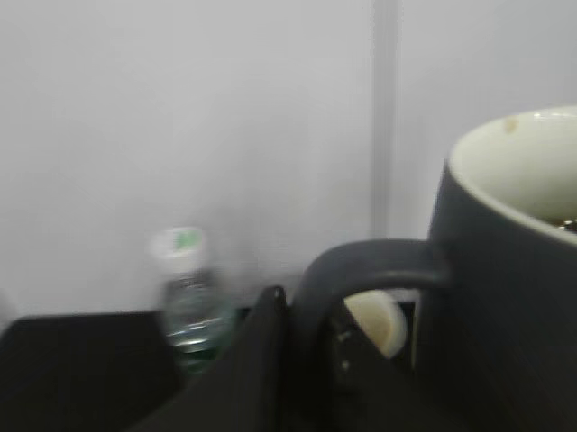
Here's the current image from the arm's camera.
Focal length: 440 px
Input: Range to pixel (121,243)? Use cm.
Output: Its depth is about 43.5 cm.
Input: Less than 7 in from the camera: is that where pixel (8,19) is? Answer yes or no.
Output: no
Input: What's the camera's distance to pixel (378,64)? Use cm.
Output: Roughly 30.3 cm.
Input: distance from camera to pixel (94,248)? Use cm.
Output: Its depth is about 44.2 cm.
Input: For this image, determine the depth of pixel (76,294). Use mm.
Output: The camera is 489 mm from pixel (76,294).
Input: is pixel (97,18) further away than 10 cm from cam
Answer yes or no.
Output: yes
